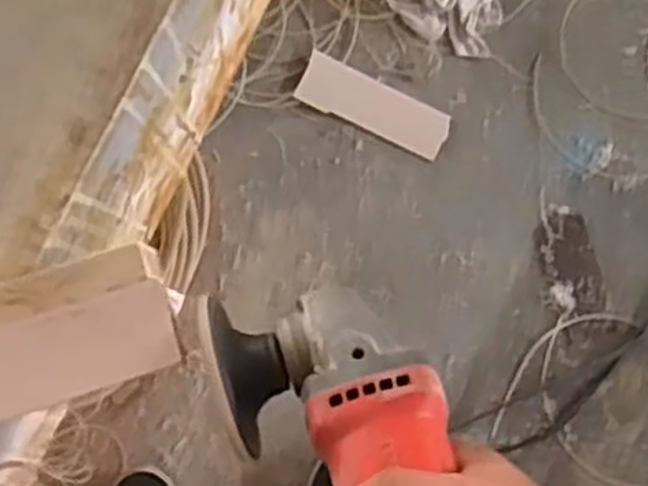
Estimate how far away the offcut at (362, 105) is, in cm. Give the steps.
Endpoints: (302, 73), (444, 142)
Actual size: about 23.1 cm
Size in the image = sqrt((444 - 302)^2 + (142 - 73)^2) = 158 px
Focal length: about 930 px
Distance from the camera = focal length * actual size / size in the image = 930 * 23.1 / 158 = 136.0 cm
